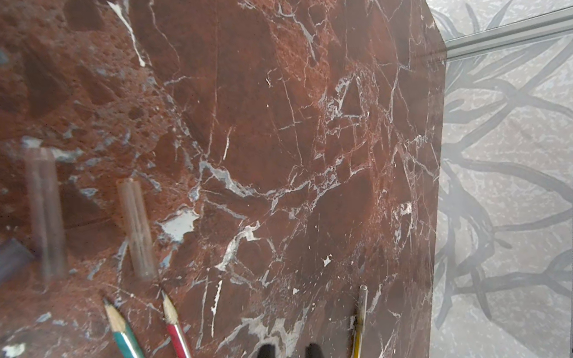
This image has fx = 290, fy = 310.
From the camera's viewpoint, the farther of pixel (x=513, y=12) and pixel (x=120, y=9) is pixel (x=513, y=12).
Comparing how far pixel (x=81, y=80) and pixel (x=226, y=353) are from the camera, the nearer is pixel (x=81, y=80).
The estimated depth of pixel (x=153, y=349) from the camera is 5.8 inches.
Measured from the camera, pixel (x=395, y=62) is 15.8 inches away.
The straight-line distance between pixel (x=153, y=349) and pixel (x=226, y=353) is 2.0 inches.
Along the camera's viewing axis, pixel (x=537, y=0) is 21.2 inches out.
The segment joining pixel (x=537, y=0) and pixel (x=120, y=9) has a length of 27.6 inches.
The 3D distance between pixel (x=513, y=12) and pixel (x=81, y=80) comes to 28.9 inches.
